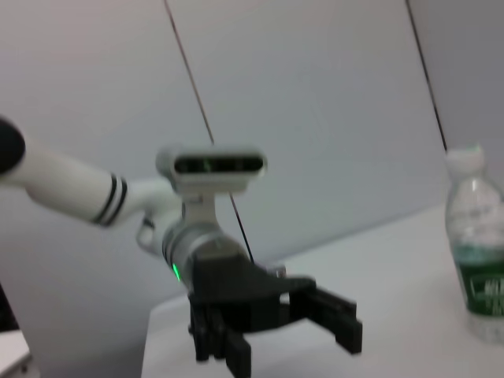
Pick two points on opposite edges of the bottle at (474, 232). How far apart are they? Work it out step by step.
Real size ~ 17.3 cm
Edges: (474, 148), (474, 332)
Apparent size = 332 - 148 = 184 px
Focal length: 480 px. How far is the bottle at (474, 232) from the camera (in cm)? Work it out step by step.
Depth = focal length * real size / apparent size = 480 * 17.3 / 184 = 45.1 cm
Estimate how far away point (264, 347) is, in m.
0.56
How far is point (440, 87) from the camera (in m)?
0.83
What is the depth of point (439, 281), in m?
0.59
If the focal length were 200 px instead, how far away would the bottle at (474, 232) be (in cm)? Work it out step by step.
Depth = focal length * real size / apparent size = 200 * 17.3 / 184 = 18.8 cm
